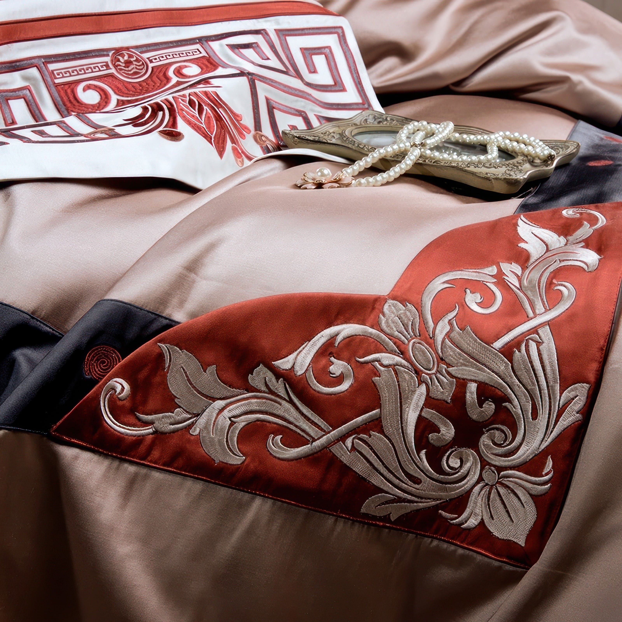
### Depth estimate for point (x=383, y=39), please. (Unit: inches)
approx. 46.2 in

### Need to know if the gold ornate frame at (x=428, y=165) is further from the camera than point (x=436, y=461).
yes

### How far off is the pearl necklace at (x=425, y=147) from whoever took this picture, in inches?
approx. 34.8 in

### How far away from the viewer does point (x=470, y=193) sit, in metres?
approx. 0.856 m

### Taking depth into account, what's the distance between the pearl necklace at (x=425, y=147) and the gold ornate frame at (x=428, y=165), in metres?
approx. 0.030 m

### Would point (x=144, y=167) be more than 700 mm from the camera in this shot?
yes

